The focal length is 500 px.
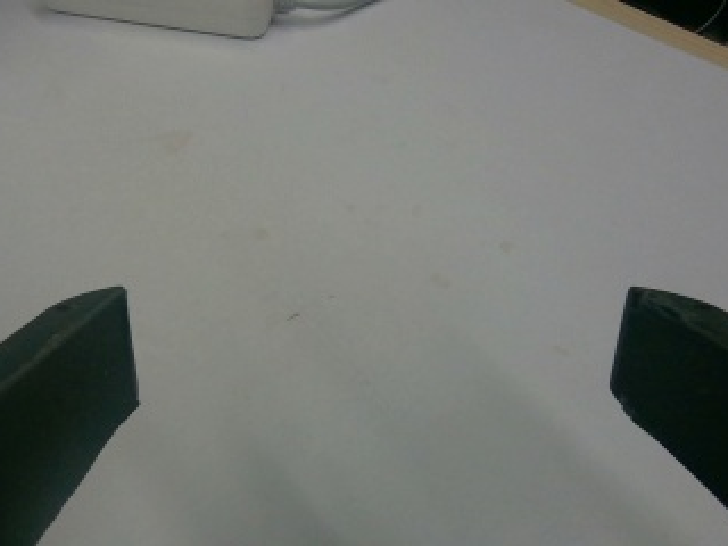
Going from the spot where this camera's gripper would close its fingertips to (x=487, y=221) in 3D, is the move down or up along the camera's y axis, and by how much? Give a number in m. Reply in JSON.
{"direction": "up", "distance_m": 0.033}

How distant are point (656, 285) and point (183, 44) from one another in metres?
0.34

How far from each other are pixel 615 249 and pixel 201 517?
0.757ft

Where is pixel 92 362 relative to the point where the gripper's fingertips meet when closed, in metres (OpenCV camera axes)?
(-0.043, 0.008, -0.038)

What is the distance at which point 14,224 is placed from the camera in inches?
8.99

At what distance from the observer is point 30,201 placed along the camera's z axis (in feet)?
0.78

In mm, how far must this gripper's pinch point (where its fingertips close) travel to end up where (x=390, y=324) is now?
108

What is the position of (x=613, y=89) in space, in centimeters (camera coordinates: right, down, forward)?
(17.8, -13.1, 36.6)

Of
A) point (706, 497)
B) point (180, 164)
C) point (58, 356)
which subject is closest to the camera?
point (58, 356)

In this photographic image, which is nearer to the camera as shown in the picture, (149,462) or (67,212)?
(149,462)

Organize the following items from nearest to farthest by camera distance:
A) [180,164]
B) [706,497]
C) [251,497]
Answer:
[251,497]
[706,497]
[180,164]

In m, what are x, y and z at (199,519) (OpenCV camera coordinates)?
(-0.055, 0.083, 0.161)

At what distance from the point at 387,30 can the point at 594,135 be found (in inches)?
6.94

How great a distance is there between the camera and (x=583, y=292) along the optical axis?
24.4cm

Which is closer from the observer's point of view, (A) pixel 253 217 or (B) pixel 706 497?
(B) pixel 706 497

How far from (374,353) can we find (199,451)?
79 mm

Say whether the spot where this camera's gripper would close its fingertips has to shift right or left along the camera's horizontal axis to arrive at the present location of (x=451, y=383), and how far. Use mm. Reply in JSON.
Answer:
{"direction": "right", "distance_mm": 35}

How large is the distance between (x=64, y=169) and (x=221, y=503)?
19.7 cm

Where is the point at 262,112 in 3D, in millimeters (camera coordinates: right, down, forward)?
(-64, -100, 305)

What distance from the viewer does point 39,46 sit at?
327 millimetres

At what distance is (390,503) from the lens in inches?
6.81

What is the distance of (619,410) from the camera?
0.21 m

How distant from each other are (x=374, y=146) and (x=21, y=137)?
0.20 metres

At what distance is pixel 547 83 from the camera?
36.3cm

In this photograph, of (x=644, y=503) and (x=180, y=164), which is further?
(x=180, y=164)

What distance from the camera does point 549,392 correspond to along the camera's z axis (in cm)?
20.8

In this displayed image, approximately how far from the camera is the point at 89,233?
230mm
